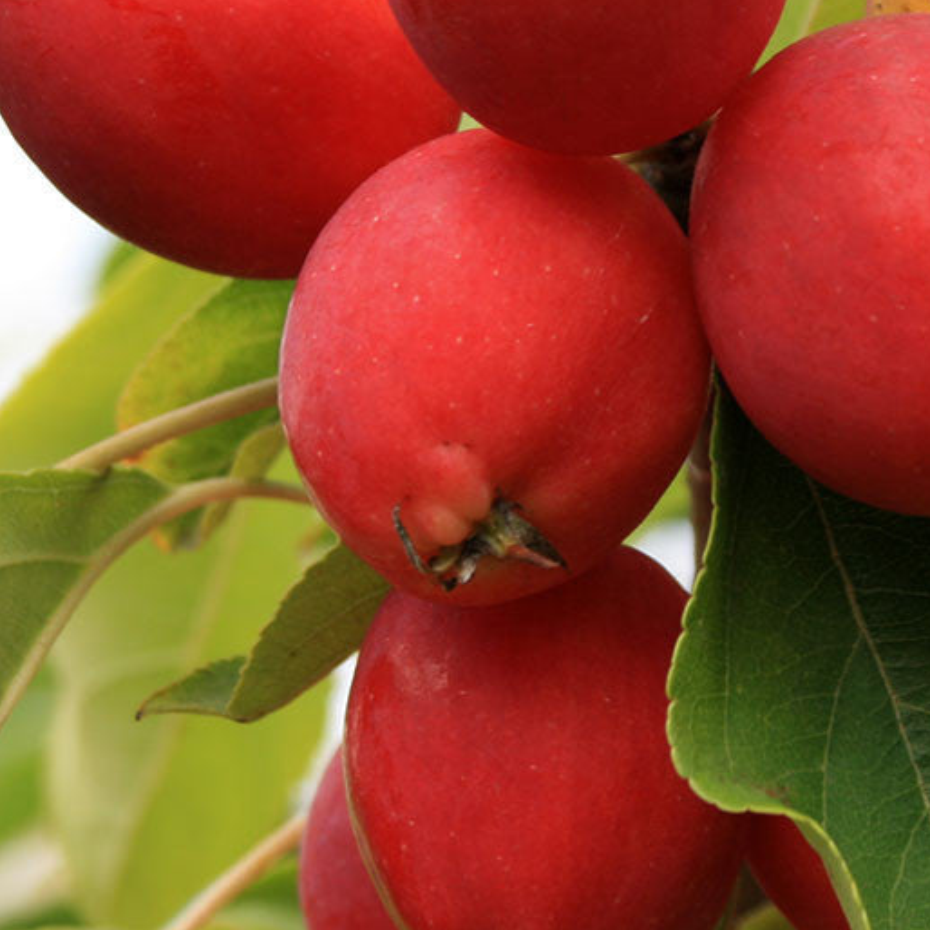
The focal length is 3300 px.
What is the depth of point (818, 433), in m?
0.221
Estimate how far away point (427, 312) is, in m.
0.220
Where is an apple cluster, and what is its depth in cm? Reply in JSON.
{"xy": [807, 275], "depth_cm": 21.8}
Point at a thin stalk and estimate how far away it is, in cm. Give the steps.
Location: (174, 426)
Opposite edges: (60, 467), (275, 386)
Apparent size = √((275 − 60)² + (467 − 386)²) = 230 px
Real size ≈ 1.9 cm
Depth = focal length × real size ÷ apparent size = 3300 × 1.9 ÷ 230 = 27.3 cm
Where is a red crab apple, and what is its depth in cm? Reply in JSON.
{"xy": [538, 795], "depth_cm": 22.6}
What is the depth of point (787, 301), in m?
0.219
